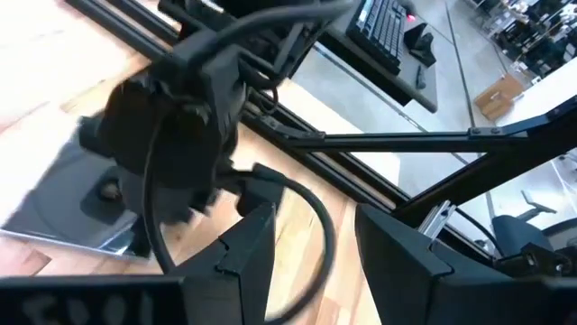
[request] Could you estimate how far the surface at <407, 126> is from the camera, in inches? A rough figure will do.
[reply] Looks like 97in.
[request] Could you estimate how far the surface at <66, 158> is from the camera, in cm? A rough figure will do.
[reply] Roughly 30cm.
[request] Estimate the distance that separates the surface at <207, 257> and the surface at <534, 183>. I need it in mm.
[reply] Around 4291mm.
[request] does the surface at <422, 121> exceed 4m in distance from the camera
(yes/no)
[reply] no
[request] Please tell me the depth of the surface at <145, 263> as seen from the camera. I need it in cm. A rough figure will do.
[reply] Its depth is about 29cm.
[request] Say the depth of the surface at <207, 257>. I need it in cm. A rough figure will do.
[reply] Maybe 6cm.
